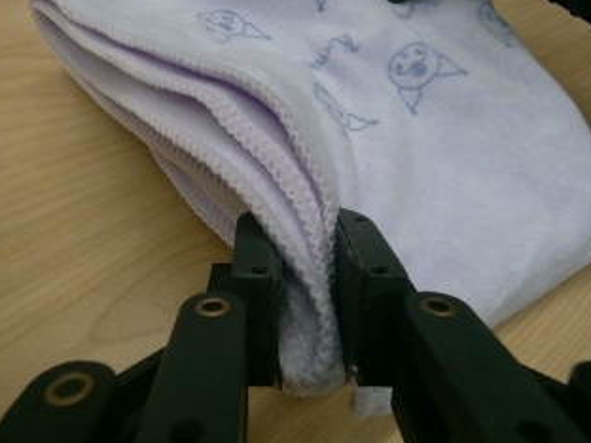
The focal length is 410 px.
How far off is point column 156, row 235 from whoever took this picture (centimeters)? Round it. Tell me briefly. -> Roughly 13 cm.
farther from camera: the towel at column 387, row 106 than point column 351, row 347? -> yep
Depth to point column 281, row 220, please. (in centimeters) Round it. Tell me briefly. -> About 9 cm.
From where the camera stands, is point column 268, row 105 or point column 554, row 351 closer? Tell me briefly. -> Point column 268, row 105, by the look of it.
